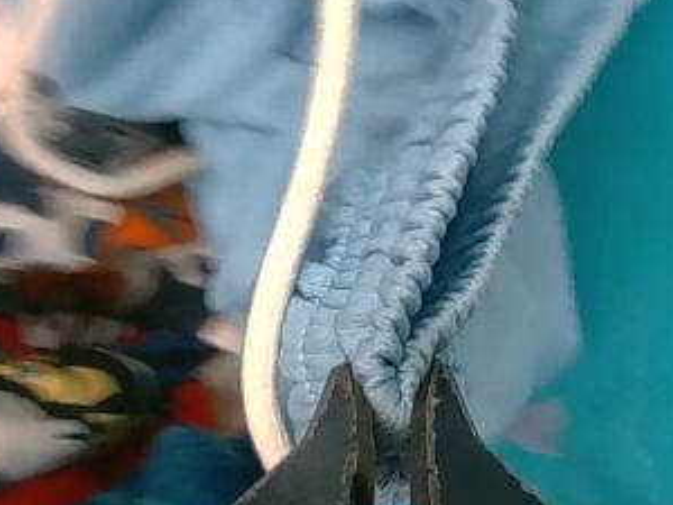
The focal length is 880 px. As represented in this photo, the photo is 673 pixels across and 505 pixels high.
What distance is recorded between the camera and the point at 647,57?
22.6 centimetres

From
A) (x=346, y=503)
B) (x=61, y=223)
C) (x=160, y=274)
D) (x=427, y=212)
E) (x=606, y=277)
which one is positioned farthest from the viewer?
(x=160, y=274)

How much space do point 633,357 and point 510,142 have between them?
8.4 cm

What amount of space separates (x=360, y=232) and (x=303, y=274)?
14mm

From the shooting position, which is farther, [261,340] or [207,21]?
[207,21]

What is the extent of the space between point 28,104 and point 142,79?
3.6cm

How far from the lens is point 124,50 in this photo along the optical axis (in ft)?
0.79

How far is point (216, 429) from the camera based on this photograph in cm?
33.6

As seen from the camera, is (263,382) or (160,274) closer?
(263,382)

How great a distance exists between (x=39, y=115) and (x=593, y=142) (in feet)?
0.51

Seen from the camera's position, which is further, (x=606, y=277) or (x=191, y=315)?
(x=191, y=315)

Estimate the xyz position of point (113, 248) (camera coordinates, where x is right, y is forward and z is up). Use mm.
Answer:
(-64, 262, 1)

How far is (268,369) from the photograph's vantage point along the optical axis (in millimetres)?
161

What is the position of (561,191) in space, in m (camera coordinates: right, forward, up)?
(0.063, 0.240, 0.017)

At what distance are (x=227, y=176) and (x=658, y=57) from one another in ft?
0.41

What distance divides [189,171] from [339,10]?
120 mm

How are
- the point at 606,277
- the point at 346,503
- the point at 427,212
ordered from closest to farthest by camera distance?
the point at 346,503 < the point at 427,212 < the point at 606,277

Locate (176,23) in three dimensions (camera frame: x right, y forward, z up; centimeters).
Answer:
(-4.3, 24.3, 6.2)

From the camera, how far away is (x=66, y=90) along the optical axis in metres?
0.24

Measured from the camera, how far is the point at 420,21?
0.20 m

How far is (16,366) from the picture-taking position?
26.3 cm

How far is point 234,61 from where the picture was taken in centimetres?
24.4

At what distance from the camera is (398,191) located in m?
0.16
